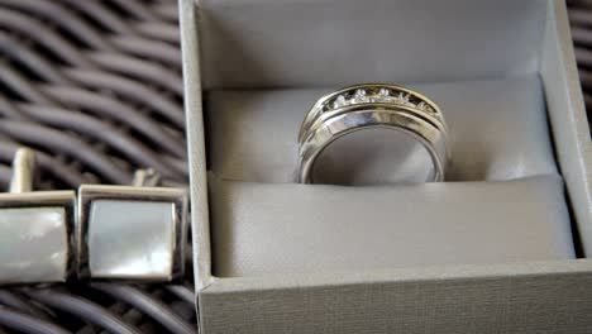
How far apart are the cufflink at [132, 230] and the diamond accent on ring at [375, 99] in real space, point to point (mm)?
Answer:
About 41 millimetres
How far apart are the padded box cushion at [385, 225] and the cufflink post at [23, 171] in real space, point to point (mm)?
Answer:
About 58 millimetres
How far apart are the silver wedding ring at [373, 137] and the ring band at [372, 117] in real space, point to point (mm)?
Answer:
About 15 millimetres
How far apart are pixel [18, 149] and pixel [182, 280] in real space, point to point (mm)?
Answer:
About 34 millimetres
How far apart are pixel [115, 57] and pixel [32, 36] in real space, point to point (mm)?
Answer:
About 15 millimetres
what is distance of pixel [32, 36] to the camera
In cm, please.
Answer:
About 22.7 centimetres
